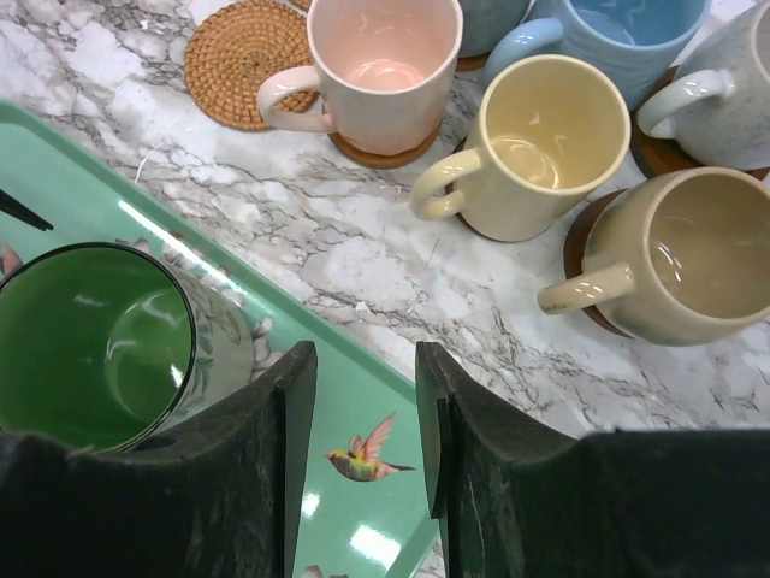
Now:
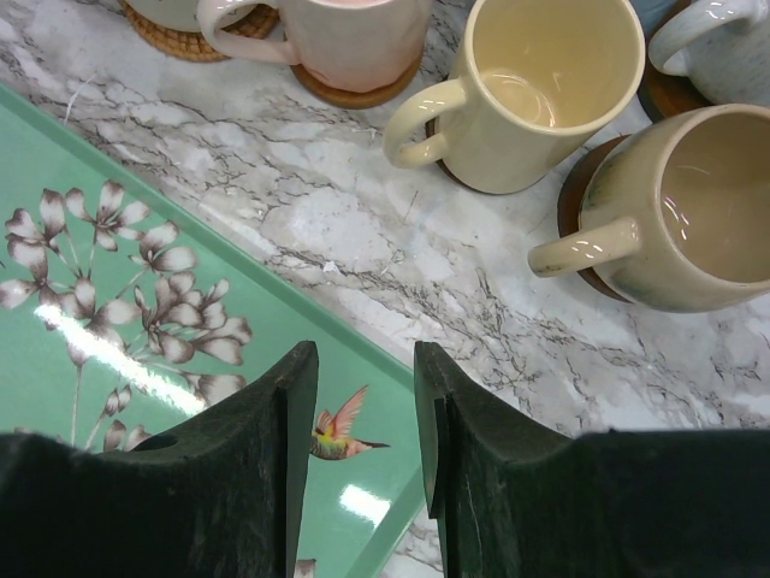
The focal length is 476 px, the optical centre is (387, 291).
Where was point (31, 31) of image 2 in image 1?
[111, 108]
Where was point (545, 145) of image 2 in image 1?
[550, 201]
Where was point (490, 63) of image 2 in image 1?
[500, 130]
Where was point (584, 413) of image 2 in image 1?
hidden
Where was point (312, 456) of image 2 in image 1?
[344, 477]
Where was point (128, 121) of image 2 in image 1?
[188, 180]
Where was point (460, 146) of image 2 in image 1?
[475, 200]
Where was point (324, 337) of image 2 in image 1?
[354, 368]
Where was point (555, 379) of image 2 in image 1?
[565, 409]
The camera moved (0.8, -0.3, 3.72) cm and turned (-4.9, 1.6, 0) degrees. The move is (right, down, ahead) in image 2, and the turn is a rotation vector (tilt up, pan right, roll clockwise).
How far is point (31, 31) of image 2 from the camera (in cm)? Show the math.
In image 1: (111, 108)
Lens distortion: small
Corrected for the turn = (111, 108) rotated by (4.9, -1.6, 0) degrees = (82, 56)
Disparity in x = 82 − 31 = 51 px
Pixels from centre = 82 − 387 = -305 px
Depth = (focal length × move right − pixels from centre × move ahead) ÷ disparity = (476 × 0.8 − (-305) × 3.72) ÷ 51 = (380.8 − (-1134.6)) ÷ 51 = 1515.4 ÷ 51 = 29.7 cm
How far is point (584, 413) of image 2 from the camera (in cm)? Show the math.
In image 1: hidden, so can't triangulate
Estimated depth ≈ 29.9 cm
